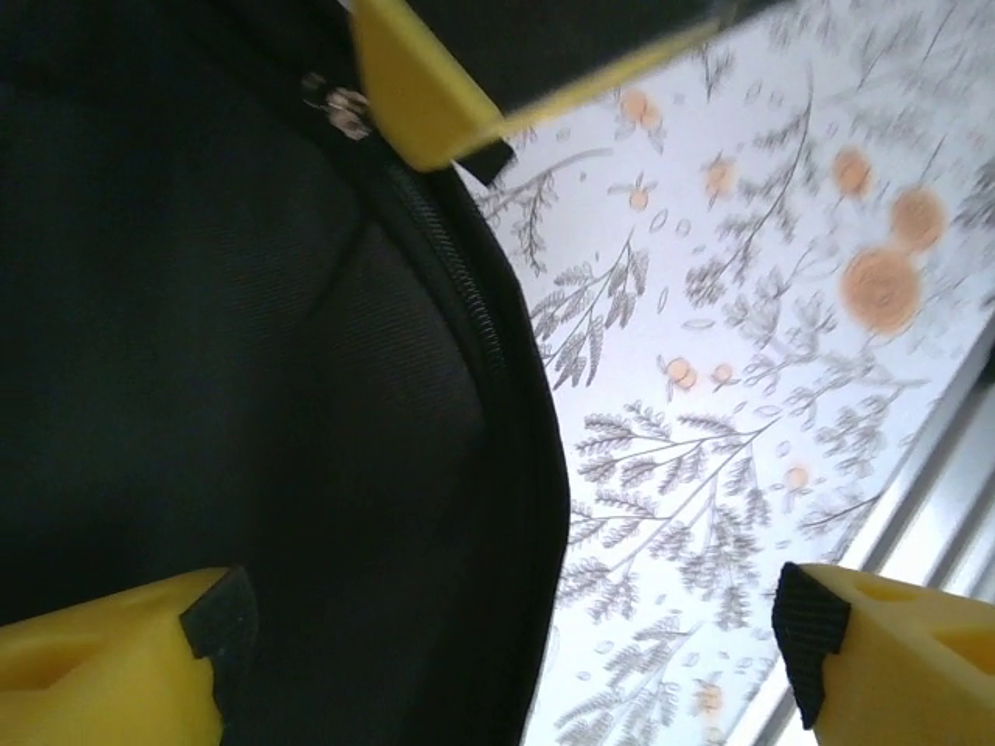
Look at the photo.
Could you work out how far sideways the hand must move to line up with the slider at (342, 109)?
4.0 centimetres left.
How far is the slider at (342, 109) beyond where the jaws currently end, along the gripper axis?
8.4 centimetres.
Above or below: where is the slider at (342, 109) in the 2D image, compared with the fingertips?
Above.
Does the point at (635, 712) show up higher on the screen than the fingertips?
No.
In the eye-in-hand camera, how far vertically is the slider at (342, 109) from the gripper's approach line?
6.6 centimetres up.
